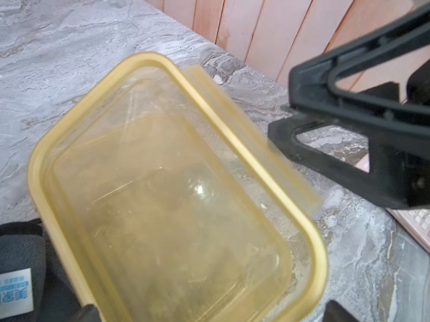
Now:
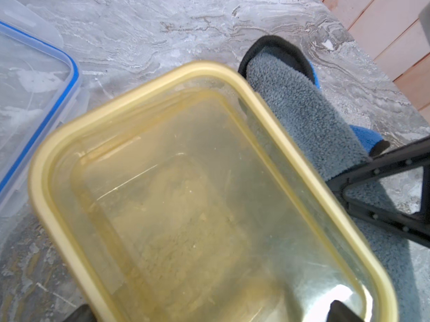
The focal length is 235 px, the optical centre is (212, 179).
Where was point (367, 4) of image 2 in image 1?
[253, 28]
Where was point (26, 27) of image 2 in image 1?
out of view
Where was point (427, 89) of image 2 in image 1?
hidden
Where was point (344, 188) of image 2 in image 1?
moved
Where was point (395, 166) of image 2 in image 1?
moved
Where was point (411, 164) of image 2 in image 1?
moved
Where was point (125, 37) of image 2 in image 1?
out of view
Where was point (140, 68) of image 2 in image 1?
out of view
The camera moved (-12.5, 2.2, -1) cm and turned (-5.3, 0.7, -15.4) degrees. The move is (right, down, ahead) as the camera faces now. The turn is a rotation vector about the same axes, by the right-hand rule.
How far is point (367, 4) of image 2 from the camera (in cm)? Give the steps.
In image 1: (253, 28)
Lens distortion: small, but non-square pixels can throw off triangulation
Depth by eye ≈ 38.5 cm
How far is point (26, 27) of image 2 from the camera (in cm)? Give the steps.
In image 1: out of view, so can't triangulate
Depth by eye ≈ 19.4 cm
